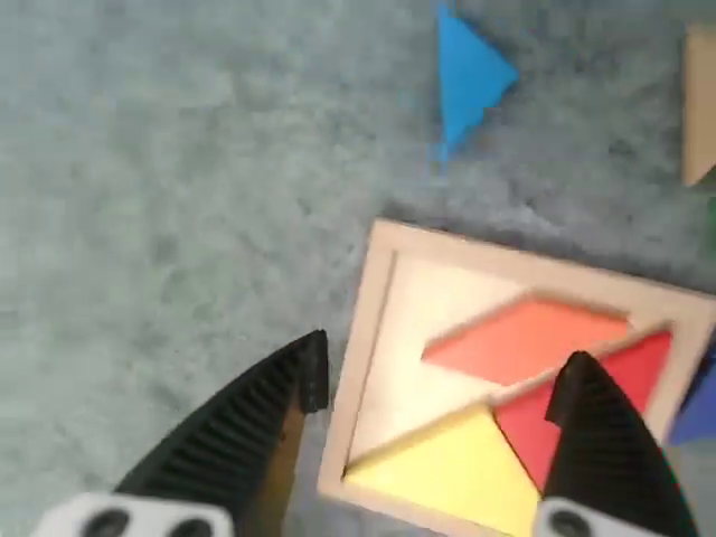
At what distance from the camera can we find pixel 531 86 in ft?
0.59

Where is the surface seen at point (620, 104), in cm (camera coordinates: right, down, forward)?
(9.2, -5.4, 17.5)

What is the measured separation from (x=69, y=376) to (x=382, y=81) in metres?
0.22

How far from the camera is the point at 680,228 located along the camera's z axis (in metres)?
0.18

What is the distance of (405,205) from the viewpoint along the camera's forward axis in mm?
204

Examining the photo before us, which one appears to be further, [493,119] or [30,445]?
[30,445]

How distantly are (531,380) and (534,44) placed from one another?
125 millimetres

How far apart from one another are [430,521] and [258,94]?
19.8cm

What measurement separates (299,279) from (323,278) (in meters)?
0.01

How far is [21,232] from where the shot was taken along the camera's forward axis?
0.27m

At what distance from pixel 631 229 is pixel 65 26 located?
25.9cm

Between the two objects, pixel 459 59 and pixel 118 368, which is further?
pixel 118 368

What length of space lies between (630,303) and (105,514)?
0.18 m

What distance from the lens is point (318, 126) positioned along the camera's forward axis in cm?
20.8

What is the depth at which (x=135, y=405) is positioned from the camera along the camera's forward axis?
0.26 meters

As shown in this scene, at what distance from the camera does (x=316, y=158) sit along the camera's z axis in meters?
0.21

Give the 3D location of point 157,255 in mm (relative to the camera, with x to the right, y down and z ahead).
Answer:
(-95, -3, 247)

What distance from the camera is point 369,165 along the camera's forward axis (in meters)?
0.20

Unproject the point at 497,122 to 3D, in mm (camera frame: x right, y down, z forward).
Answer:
(53, -51, 187)

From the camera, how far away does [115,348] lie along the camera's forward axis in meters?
0.26
